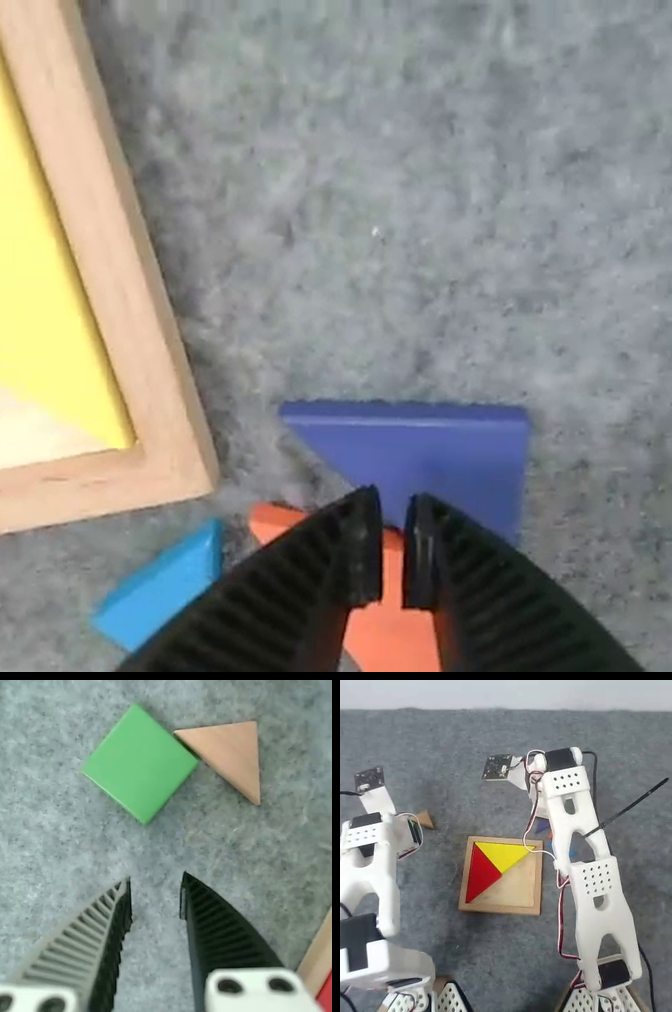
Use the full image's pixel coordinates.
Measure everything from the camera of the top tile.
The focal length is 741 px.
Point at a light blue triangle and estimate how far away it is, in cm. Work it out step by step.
Location: (159, 580)
Endpoints: (105, 634), (222, 533)
Apparent size = sqrt((222 - 105)**2 + (634 - 533)**2) = 155 px
True size ~ 3.3 cm
Depth = focal length * true size / apparent size = 741 * 3.3 / 155 = 15.8 cm
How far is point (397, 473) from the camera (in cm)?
14.6
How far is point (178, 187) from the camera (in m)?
0.127
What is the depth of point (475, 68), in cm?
12.5
